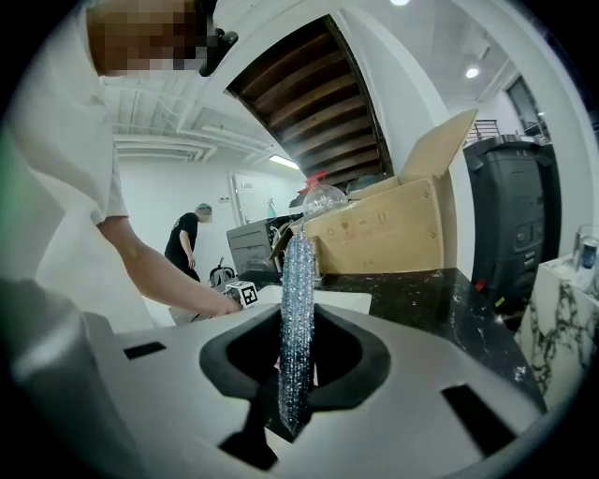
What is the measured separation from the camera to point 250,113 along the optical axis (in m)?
1.383

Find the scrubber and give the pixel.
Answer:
(298, 280)

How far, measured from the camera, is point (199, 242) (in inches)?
78.26

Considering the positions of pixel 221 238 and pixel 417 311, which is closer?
pixel 417 311

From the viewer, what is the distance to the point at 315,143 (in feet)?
5.745

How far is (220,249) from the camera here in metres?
2.267

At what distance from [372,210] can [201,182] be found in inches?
105.32

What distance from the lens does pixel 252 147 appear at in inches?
89.15

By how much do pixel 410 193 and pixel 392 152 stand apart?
1.876 meters

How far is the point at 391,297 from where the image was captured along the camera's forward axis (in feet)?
1.048

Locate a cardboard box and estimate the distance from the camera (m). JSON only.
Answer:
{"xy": [394, 224], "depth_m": 0.380}

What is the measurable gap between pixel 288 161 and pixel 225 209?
1.842 m

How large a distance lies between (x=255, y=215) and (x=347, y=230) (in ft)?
9.029

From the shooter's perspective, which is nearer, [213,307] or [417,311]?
[417,311]

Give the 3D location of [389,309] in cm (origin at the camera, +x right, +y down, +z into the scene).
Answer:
(21.3, 17.2, 28.1)

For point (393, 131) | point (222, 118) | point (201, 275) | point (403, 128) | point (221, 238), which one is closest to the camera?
point (403, 128)

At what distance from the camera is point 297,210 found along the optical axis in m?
1.603

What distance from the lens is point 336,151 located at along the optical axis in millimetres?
1834

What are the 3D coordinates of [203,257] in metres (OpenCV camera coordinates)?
(-1.552, 0.338, 2.007)
